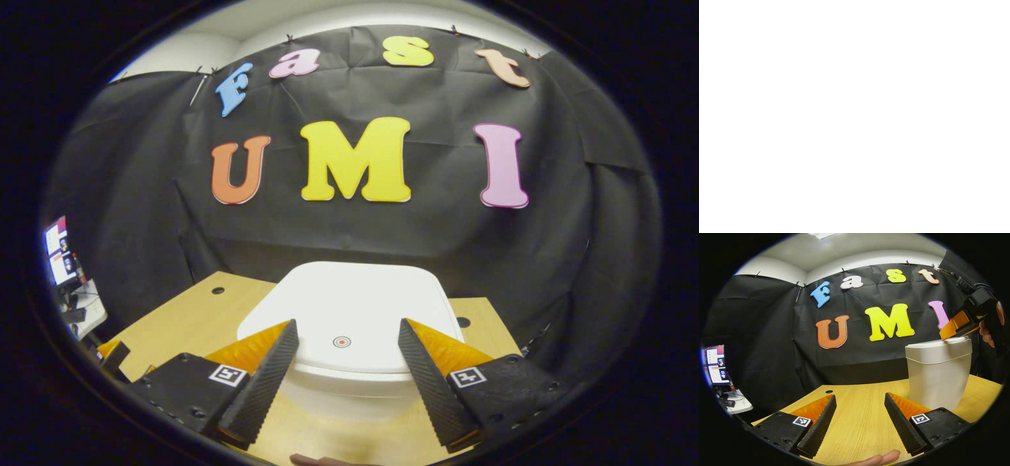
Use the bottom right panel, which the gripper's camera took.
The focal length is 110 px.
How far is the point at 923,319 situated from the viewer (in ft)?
2.029

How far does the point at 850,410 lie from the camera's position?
36.4 cm

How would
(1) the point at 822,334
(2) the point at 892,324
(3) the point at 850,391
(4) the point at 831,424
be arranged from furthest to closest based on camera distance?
(1) the point at 822,334 > (2) the point at 892,324 > (3) the point at 850,391 > (4) the point at 831,424

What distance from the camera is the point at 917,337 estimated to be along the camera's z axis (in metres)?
0.635

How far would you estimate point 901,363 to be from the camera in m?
0.659

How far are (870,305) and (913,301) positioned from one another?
1.197 ft

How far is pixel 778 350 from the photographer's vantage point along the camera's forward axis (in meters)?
0.690

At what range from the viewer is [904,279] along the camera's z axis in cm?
67.2

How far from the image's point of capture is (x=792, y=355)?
81.3 centimetres

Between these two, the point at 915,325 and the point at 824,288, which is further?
the point at 824,288

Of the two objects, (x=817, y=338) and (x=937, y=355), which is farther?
(x=817, y=338)

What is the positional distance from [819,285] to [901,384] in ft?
4.148

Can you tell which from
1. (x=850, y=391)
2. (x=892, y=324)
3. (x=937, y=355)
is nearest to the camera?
(x=937, y=355)

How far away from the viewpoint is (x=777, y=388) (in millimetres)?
603

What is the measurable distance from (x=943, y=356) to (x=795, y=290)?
1.357 m

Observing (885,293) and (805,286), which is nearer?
(885,293)

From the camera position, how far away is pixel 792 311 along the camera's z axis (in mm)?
850

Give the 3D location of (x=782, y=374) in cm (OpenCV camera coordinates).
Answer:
(-59.9, 23.3, 67.9)

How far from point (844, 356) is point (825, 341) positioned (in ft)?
0.716

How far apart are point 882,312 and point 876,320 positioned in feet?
0.286

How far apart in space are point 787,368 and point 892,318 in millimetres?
968

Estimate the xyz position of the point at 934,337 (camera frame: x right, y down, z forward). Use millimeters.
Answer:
(583, -107, 588)

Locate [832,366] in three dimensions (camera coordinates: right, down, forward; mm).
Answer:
(-175, 147, 789)
